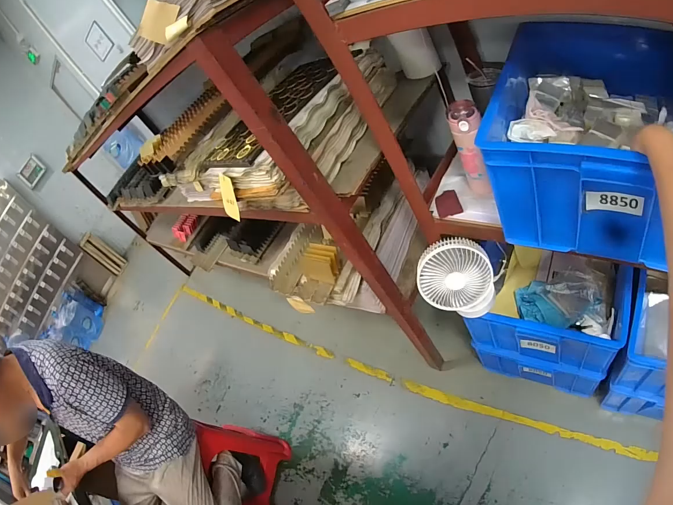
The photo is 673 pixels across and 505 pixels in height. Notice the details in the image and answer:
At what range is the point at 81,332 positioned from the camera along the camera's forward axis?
9.064 feet

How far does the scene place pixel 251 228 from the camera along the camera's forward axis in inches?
53.81

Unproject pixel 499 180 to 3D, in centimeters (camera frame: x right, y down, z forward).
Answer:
(23.9, -11.0, 47.9)

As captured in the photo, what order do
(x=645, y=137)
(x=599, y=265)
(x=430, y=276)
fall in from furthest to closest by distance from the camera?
(x=599, y=265)
(x=430, y=276)
(x=645, y=137)

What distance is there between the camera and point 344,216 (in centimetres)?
66.0

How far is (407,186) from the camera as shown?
670 millimetres

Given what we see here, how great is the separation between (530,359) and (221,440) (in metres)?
1.04

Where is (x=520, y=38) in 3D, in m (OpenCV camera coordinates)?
(0.394, -0.485, 0.602)

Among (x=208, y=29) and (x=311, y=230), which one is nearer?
(x=208, y=29)

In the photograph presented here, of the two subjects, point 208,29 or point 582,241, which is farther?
point 582,241

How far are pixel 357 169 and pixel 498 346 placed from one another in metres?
0.60

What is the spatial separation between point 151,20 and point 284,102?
0.36m

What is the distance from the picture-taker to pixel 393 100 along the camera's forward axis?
0.78m

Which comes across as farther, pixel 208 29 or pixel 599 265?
pixel 599 265

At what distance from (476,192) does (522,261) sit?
344mm

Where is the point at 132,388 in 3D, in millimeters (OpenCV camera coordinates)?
(-583, 368, 827)

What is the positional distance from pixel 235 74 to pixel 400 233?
2.027ft

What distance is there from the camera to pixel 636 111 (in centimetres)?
44.9

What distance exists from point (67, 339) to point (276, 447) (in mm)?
2794

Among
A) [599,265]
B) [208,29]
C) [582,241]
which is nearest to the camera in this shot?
[208,29]

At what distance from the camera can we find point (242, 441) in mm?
1140

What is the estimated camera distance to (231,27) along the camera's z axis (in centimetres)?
42.5

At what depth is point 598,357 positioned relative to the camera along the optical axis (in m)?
0.64
